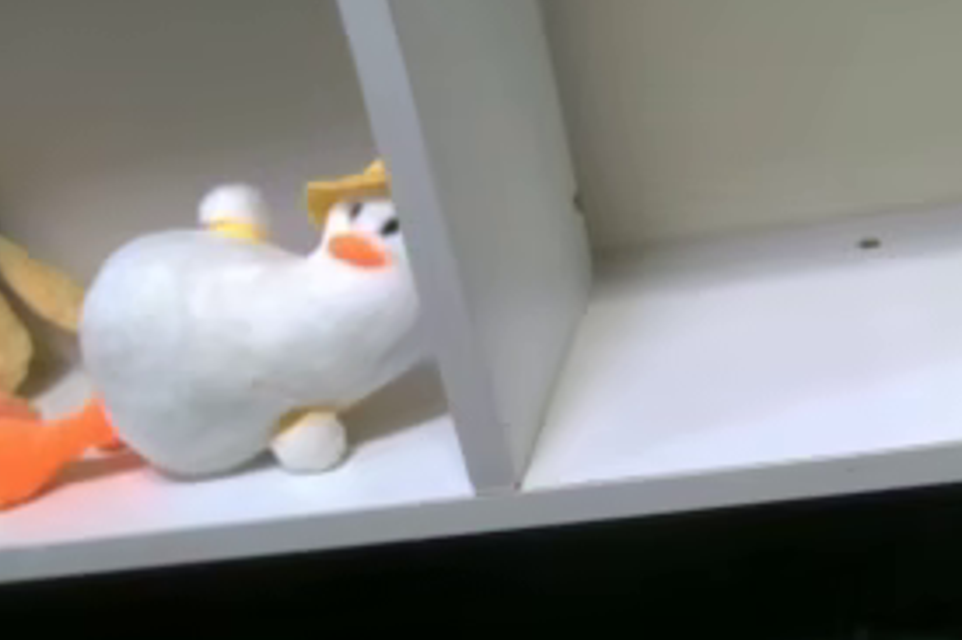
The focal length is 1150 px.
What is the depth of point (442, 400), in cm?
37.8
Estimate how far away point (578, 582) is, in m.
0.43
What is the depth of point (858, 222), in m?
0.47
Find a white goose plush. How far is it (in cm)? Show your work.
Pixel: (243, 333)
Opposite edges: (162, 231), (203, 472)
Span in the image = sqrt((203 - 162)^2 + (472 - 231)^2) = 244 px
Real span ≈ 7.5 cm
Distance from the camera = focal length * real span / span in the image = 1150 * 7.5 / 244 = 35.3 cm
